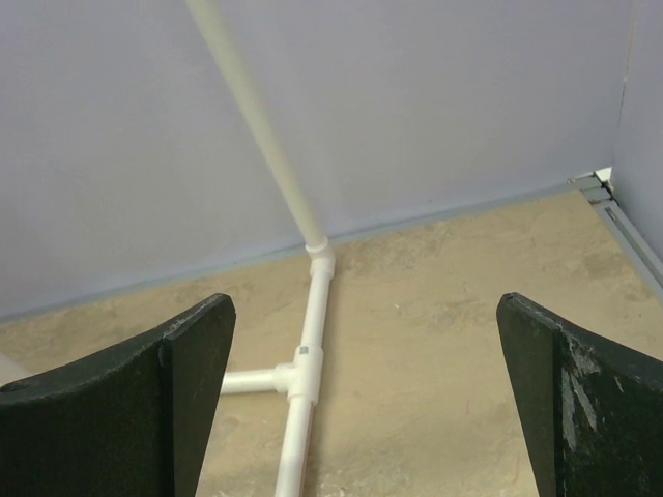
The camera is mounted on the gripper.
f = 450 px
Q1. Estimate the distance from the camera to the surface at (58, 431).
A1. 7.3 cm

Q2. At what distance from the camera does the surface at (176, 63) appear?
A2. 56.2 cm

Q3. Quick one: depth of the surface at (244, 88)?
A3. 47.4 cm

